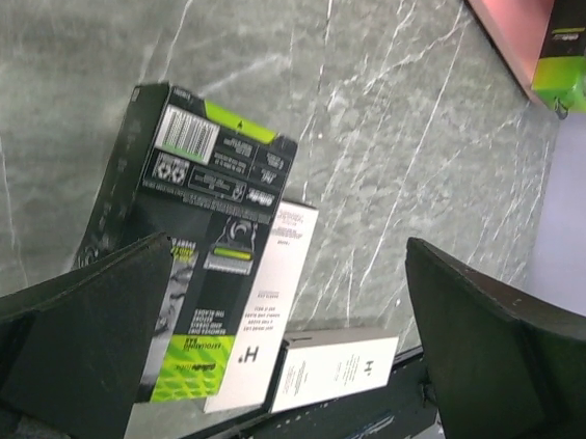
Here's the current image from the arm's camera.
The black-and-lime box at (195,173) is the destination. Which way should the white box at (329,364) be pushed: left or right?
Answer:
Left
As seen in the frame, should the white box at (329,364) be carried up or down to reach the black-and-lime box at (195,173)?
Answer:
Up
Would the fingertips end up short of the white box at (329,364) if the gripper moved forward exactly 2.8 inches?
Answer:
No
Which is it for the white box at (329,364) to reach the black-and-lime box at (195,173): farther from the camera, or closer to it?
Answer:
Closer
